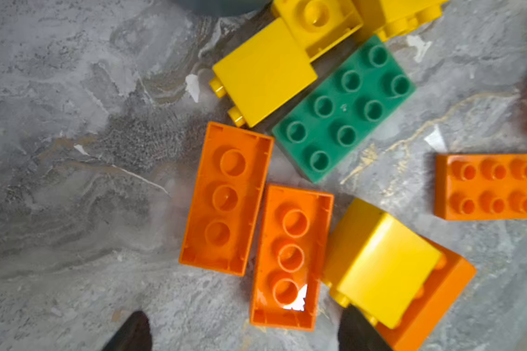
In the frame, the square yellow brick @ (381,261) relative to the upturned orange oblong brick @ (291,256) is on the right.
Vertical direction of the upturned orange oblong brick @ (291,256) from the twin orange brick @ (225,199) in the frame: down
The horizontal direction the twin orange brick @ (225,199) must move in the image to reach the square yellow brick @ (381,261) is right.
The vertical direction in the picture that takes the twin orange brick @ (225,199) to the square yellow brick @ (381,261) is down.
